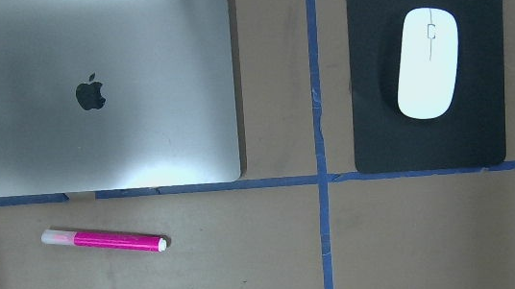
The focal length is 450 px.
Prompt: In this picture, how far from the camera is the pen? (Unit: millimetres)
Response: It's 473 mm away.

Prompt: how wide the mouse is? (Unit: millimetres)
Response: 57 mm, roughly.

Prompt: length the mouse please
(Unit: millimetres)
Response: It's 112 mm long.

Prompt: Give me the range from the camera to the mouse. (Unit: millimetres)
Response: 448 mm.

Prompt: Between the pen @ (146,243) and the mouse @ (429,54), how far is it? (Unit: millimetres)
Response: I'd say 351 mm.

